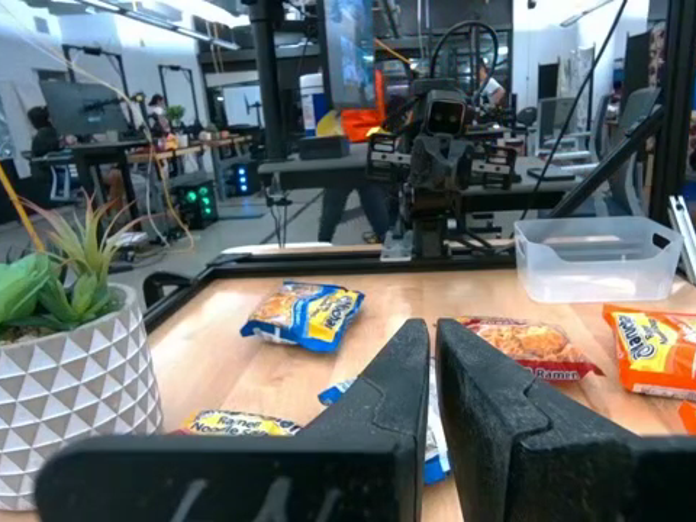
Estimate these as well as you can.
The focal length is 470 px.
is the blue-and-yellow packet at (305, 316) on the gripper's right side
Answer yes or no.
no
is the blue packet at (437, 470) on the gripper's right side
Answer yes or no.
yes
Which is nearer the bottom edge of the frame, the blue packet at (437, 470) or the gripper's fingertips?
the blue packet at (437, 470)
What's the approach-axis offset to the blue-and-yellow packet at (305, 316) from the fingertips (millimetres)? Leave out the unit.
372
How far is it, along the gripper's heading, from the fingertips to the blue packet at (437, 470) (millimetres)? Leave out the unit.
157
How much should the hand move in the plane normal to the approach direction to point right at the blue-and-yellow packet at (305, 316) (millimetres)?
left 106 and down 175
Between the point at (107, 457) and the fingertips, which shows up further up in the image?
the fingertips
